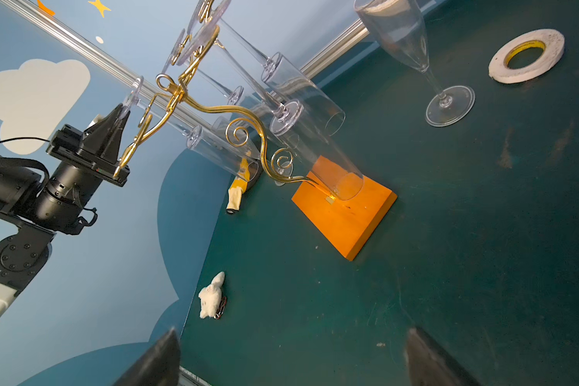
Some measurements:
Does the stem at pixel (445, 98) sit on the left-hand side of the gripper in this picture? Yes or no? Answer: No.
How far in front of the tool tip does the stem at pixel (445, 98) sit along the gripper's axis, ignoring sideways offset? Reply in plain English. Answer: Approximately 13.9 in.
How far above or below the gripper's pointing line does the stem at pixel (445, 98) sit in the in-hand camera? Reply in plain English. Answer: Moving 1.1 in up aligns it.
